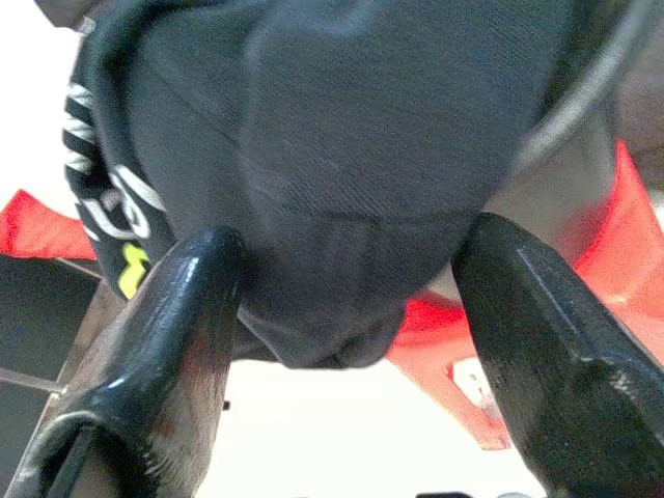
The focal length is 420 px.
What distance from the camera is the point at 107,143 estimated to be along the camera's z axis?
12.6 cm

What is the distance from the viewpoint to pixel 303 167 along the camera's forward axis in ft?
0.276

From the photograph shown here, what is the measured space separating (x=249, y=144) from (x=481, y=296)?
0.058m

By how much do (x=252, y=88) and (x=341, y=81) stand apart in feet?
0.066

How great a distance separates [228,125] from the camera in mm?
97

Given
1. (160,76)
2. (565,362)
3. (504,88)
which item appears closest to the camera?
(565,362)

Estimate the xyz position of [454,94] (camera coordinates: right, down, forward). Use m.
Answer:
(0.024, -0.028, 0.080)

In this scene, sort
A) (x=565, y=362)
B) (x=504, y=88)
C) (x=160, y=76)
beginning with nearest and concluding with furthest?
1. (x=565, y=362)
2. (x=504, y=88)
3. (x=160, y=76)

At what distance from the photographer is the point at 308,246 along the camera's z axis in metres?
0.088

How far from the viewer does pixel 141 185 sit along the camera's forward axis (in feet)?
0.426

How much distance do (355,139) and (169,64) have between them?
0.189 feet

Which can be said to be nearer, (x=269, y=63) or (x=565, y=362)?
(x=565, y=362)

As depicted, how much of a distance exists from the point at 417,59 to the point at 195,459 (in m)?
0.080

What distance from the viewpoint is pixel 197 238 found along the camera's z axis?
0.082m

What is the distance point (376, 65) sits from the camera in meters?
0.079

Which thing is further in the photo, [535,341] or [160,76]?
[160,76]

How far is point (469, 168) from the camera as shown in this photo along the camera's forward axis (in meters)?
0.081

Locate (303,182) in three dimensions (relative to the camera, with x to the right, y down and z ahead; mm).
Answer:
(-6, -12, 84)

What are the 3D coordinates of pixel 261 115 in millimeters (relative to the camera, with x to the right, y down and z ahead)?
(-15, -27, 88)

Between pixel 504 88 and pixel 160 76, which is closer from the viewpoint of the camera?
pixel 504 88

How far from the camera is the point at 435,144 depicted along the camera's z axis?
0.079 m

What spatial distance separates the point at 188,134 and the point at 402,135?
0.188 feet

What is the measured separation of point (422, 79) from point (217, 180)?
0.054 m
